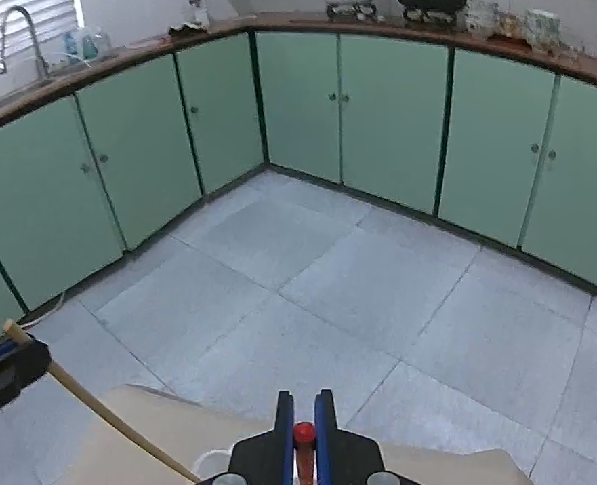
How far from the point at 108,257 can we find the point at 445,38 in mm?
1489

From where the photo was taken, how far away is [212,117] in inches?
69.71

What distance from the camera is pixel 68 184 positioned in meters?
1.319

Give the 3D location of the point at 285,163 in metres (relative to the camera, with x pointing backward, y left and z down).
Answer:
(-2.079, 0.065, -0.401)

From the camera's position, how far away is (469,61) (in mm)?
1218

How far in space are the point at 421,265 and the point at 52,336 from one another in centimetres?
139.6

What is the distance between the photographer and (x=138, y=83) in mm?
1418

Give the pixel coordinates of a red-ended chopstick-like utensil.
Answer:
[305, 462]

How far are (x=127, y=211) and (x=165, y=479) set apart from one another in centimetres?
130.8

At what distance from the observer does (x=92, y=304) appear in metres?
1.443

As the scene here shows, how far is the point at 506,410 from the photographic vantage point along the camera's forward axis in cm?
97.6

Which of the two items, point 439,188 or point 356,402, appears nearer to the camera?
point 356,402

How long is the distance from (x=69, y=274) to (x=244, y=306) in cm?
71.8

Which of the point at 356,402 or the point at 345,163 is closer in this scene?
the point at 356,402

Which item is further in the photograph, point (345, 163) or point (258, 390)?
point (345, 163)

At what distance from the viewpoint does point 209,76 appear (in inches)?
66.04

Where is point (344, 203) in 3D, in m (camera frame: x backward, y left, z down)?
(-1.875, -0.207, -0.179)

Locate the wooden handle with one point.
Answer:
(100,411)

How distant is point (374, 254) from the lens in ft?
5.115
